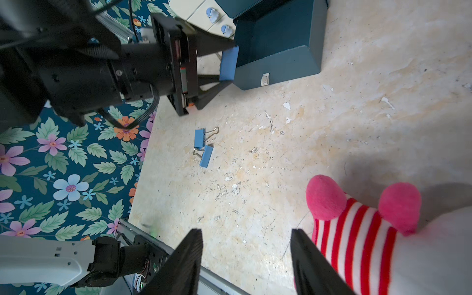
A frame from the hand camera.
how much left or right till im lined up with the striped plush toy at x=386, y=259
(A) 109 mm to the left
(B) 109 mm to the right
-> B
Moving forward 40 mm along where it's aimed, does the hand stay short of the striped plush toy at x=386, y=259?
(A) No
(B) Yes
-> A
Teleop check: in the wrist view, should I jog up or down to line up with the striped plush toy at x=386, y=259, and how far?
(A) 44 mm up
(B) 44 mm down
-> B
